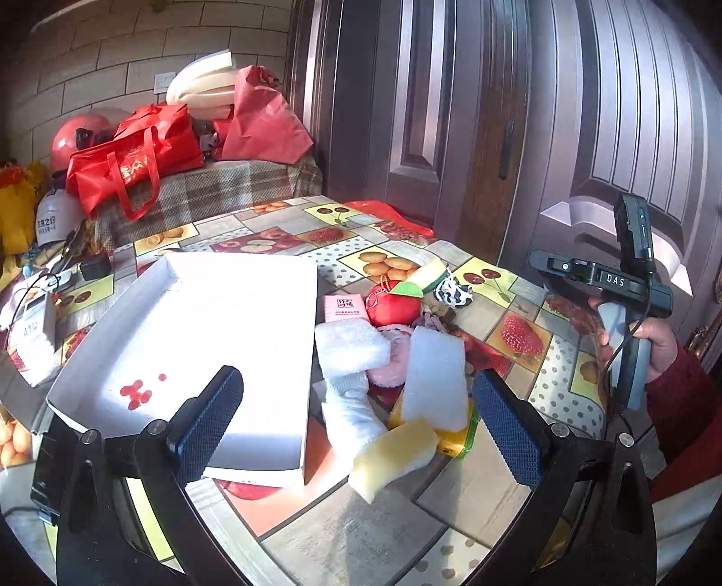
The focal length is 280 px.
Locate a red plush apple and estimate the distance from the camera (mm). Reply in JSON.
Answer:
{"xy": [392, 307], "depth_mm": 304}

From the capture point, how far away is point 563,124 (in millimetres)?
442

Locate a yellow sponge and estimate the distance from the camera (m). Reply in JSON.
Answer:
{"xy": [392, 455], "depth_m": 0.151}

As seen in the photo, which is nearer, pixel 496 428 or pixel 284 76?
pixel 496 428

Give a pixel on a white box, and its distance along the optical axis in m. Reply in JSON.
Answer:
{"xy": [216, 315], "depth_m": 0.313}

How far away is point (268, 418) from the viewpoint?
0.210 metres

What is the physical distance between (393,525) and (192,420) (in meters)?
0.166

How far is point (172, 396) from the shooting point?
20.5 centimetres

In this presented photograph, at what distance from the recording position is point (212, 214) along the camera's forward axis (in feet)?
2.309

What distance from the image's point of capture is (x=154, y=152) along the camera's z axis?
0.482 meters

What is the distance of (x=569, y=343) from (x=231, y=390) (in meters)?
0.423

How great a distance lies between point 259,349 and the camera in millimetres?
277

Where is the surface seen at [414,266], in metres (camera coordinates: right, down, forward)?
(0.100, -0.050, 0.472)

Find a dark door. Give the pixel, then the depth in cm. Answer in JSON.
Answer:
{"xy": [451, 112], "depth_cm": 65.7}

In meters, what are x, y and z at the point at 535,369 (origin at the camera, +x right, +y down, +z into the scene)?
(0.219, 0.091, 0.281)

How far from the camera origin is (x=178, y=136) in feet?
1.750

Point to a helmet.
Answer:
(76, 135)

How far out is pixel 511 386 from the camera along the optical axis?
0.855 ft

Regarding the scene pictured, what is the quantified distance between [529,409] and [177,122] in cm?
85.0

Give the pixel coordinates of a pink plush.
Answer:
[395,360]

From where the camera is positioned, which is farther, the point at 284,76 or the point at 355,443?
the point at 284,76

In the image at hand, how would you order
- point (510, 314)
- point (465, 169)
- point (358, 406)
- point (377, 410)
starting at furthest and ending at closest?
1. point (465, 169)
2. point (510, 314)
3. point (377, 410)
4. point (358, 406)

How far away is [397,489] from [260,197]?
0.805 meters
